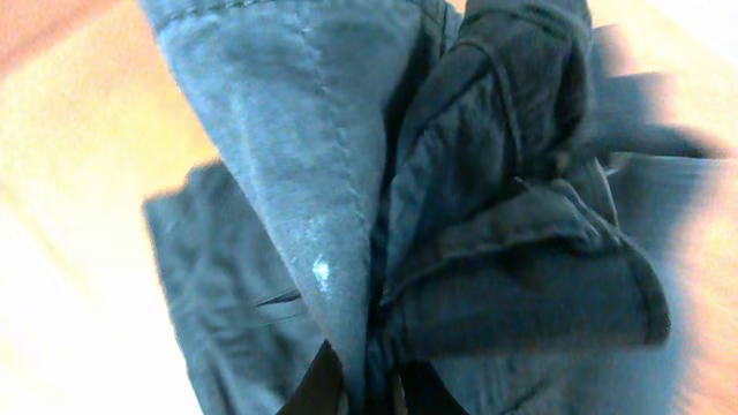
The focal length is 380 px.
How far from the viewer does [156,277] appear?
27.1 cm

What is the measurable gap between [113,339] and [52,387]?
0.05 m

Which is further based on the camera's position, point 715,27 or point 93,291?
point 715,27

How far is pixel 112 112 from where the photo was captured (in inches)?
11.77

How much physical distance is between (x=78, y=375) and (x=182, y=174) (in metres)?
0.15

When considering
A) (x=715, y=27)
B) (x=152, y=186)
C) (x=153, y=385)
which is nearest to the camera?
(x=153, y=385)

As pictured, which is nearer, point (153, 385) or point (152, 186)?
point (153, 385)

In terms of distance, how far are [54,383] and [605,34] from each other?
1.737 feet

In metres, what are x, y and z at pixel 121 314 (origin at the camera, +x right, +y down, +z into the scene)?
(-0.178, 0.076, 0.264)

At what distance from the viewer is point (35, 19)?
12.39 inches

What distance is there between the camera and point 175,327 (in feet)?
0.84

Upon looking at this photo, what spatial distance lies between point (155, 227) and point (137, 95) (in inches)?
4.54

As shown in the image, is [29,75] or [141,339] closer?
[141,339]

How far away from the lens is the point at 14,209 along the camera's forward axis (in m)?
0.28

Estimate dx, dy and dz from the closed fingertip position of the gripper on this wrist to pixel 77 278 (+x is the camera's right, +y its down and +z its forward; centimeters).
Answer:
(-21.1, 1.7, 17.2)

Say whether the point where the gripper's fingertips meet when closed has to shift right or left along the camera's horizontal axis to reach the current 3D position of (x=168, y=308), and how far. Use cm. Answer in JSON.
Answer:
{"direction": "left", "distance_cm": 14.2}

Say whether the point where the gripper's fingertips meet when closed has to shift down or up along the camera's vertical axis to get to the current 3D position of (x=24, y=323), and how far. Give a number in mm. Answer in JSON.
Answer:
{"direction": "down", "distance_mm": 47}

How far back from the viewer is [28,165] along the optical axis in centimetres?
28.4

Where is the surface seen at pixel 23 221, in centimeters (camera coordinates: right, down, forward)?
(-25.8, 1.0, 27.4)

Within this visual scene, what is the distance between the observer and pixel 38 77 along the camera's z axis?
301 millimetres

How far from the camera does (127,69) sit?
30.9 centimetres

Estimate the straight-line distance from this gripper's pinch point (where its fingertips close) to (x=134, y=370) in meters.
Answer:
0.24

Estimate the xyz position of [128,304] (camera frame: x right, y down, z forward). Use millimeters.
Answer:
(-174, 69, 265)

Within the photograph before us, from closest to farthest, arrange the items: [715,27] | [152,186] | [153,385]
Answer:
[153,385] < [152,186] < [715,27]

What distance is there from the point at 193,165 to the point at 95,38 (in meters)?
0.15

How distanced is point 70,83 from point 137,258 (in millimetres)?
160

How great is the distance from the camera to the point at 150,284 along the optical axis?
27.0 cm
